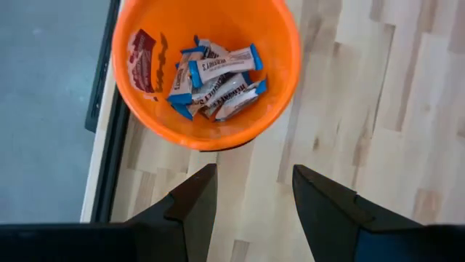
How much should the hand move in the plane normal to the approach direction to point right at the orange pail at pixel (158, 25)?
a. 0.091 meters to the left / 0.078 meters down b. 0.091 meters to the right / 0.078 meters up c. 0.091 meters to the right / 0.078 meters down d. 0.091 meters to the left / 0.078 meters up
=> d
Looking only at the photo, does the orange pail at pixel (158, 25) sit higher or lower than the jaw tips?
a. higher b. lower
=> a
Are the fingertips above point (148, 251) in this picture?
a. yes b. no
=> a
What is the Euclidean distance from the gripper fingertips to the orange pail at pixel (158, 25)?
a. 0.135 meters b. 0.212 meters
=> b
